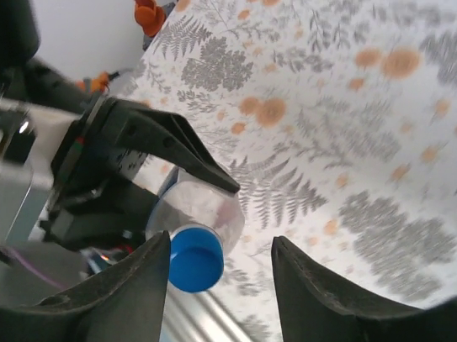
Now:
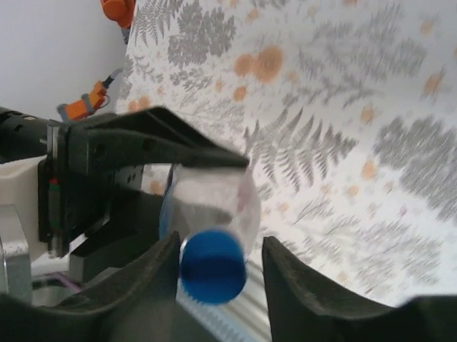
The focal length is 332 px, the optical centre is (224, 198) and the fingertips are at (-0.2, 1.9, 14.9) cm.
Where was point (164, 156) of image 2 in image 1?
[175, 157]
